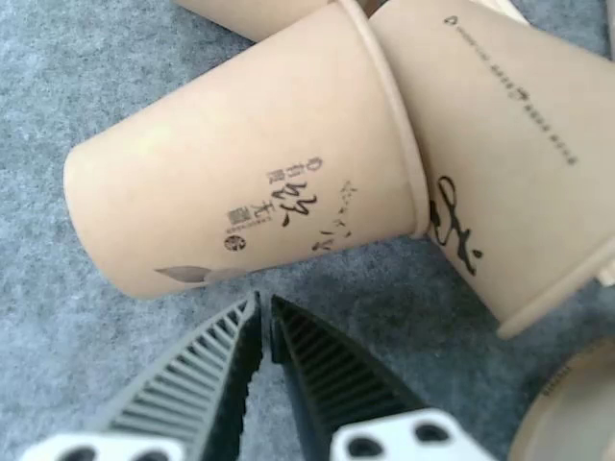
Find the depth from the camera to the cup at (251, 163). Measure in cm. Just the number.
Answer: 10.5
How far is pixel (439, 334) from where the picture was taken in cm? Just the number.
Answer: 15.0
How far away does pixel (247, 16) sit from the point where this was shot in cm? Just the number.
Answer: 14.5
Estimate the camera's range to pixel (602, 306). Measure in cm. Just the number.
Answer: 14.9
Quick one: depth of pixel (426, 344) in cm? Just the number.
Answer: 15.0
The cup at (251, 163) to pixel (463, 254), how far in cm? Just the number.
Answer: 5.5
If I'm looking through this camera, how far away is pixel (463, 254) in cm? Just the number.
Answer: 10.3
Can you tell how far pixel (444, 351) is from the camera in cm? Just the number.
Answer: 15.0
